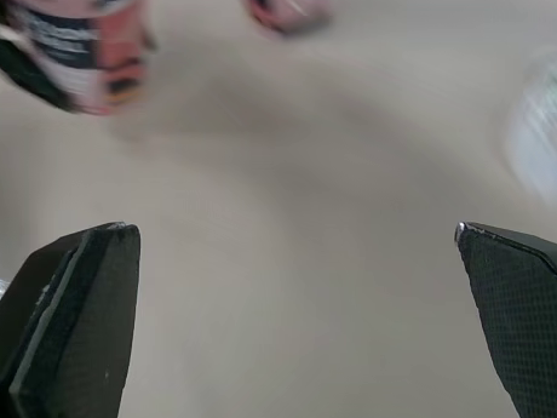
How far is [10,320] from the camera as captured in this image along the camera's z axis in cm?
5.9

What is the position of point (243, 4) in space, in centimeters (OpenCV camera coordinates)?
(-2.8, -16.8, 38.0)

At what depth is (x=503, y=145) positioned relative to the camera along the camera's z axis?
0.781 feet

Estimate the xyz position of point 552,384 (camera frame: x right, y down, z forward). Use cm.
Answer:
(4.1, 2.6, 7.4)

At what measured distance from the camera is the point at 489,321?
0.307ft

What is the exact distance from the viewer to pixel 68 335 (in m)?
0.061

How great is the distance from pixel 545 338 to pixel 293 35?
304mm

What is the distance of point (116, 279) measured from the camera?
0.082 m

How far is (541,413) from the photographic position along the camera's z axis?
7.6 cm

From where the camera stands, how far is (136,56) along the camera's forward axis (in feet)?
0.846

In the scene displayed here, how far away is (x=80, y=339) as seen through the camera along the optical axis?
63mm

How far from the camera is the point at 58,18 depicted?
210 mm

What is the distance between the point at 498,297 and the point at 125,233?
0.233 ft

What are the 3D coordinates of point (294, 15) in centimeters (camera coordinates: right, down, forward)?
(1.1, -13.7, 32.8)

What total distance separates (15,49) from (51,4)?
0.079m
